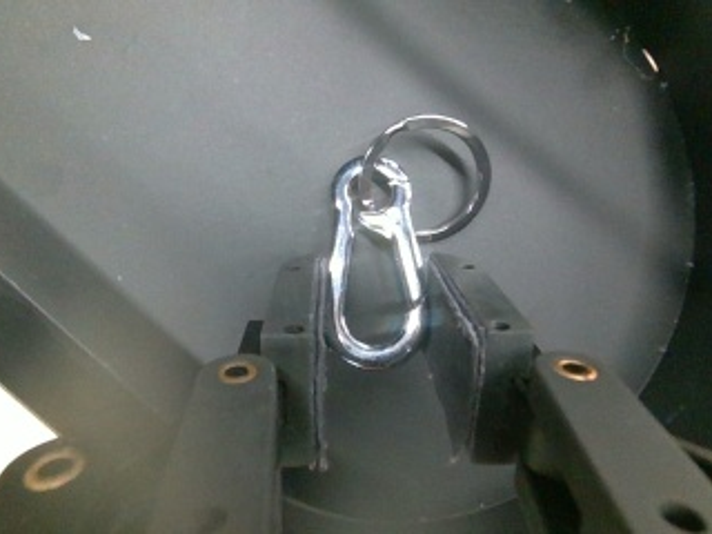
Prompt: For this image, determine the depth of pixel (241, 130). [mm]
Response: 117 mm.

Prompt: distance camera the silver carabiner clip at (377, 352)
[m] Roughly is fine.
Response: 0.10 m.

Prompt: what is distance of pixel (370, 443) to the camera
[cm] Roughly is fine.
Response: 12 cm.

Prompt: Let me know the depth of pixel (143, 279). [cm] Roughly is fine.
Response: 12 cm.

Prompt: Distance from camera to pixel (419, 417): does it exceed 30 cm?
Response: No.

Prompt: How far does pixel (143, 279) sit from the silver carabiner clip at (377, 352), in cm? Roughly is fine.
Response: 6 cm.

